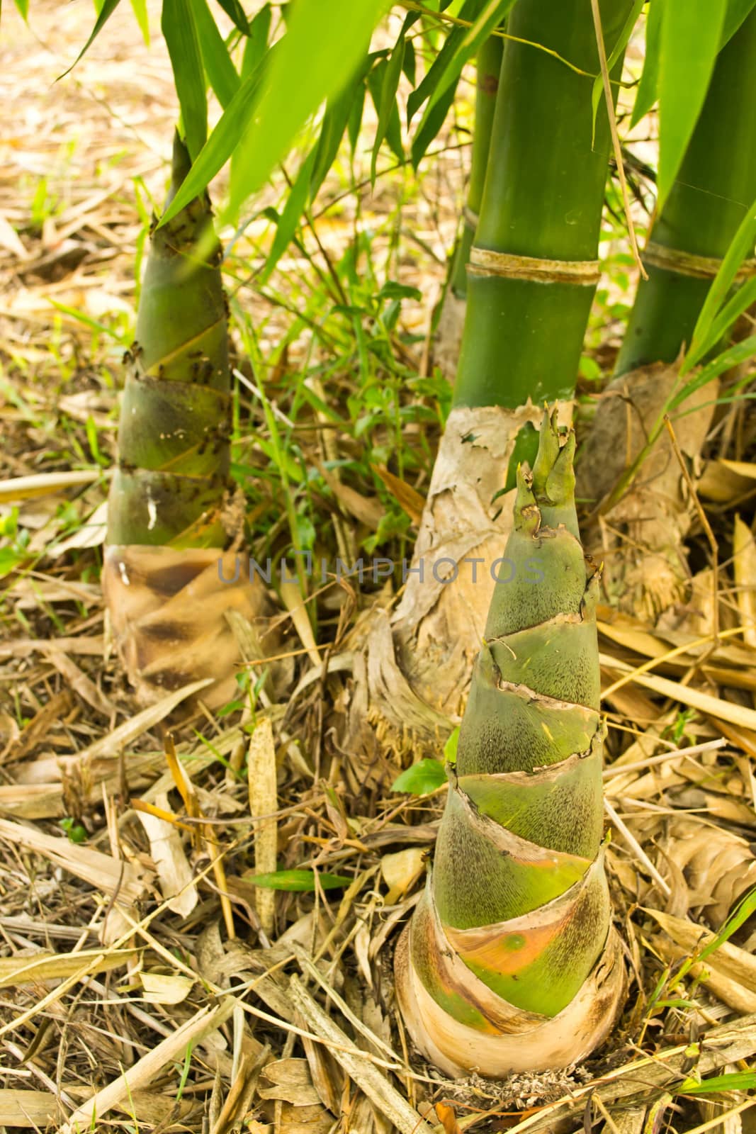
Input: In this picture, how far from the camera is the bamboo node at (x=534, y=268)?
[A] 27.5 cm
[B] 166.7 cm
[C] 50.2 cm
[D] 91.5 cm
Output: [D] 91.5 cm
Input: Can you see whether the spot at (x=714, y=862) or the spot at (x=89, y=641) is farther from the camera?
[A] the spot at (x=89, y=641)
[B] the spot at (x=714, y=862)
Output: [A] the spot at (x=89, y=641)
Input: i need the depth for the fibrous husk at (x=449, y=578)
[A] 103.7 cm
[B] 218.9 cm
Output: [A] 103.7 cm
